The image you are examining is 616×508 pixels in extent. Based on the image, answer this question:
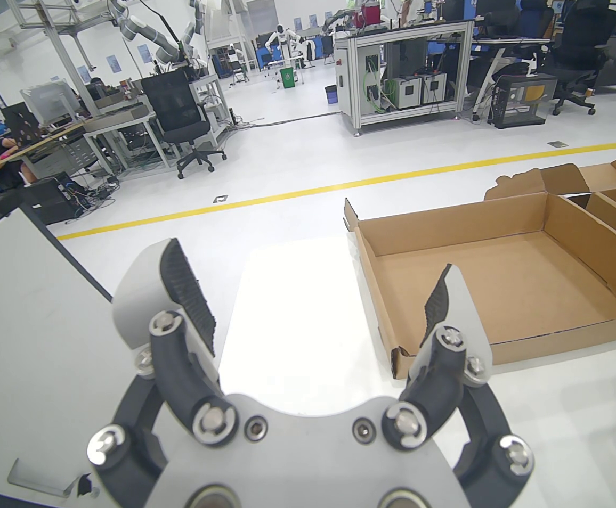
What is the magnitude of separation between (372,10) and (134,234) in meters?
3.17

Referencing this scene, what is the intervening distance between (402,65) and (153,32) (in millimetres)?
2812

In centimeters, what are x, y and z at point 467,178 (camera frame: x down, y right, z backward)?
(-58.8, 123.3, -192.9)

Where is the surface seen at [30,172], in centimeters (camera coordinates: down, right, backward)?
(-87.9, -299.0, -252.5)

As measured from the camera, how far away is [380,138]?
108.86 inches

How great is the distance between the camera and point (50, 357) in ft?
1.32

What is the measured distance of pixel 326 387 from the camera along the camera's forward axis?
0.29m

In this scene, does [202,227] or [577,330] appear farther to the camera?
[202,227]

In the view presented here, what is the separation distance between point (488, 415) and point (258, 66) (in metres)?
8.02

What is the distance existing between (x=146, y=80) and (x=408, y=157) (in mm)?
2828

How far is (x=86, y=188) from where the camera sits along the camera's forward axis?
3.03m

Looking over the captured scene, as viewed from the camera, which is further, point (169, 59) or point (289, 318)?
point (169, 59)

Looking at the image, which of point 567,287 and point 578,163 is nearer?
point 567,287

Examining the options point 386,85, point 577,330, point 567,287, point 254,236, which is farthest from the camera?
point 386,85

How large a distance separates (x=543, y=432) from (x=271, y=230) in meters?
1.73

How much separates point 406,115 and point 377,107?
0.34 meters

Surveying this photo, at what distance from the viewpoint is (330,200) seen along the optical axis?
2.01 metres

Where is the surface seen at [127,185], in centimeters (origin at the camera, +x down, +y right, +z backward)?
(-85.7, -224.4, -308.7)

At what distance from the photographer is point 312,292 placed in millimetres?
402

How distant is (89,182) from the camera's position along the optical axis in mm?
3322

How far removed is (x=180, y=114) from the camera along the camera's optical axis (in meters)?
2.80

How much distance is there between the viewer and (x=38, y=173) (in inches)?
101.74

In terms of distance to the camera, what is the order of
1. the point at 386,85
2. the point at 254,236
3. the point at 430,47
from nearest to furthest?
the point at 254,236 < the point at 386,85 < the point at 430,47
